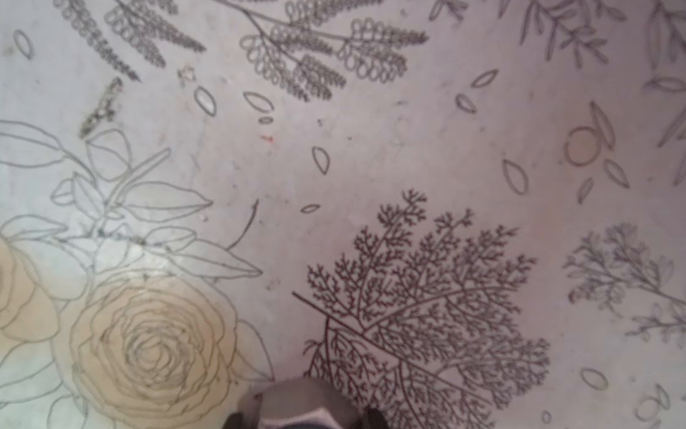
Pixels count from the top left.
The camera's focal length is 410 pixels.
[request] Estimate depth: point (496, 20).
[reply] About 8.0 cm
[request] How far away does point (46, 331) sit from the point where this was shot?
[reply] About 8.6 cm
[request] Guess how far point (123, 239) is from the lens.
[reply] About 8.3 cm
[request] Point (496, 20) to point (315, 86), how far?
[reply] About 3.6 cm
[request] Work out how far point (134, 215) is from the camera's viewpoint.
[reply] About 8.2 cm
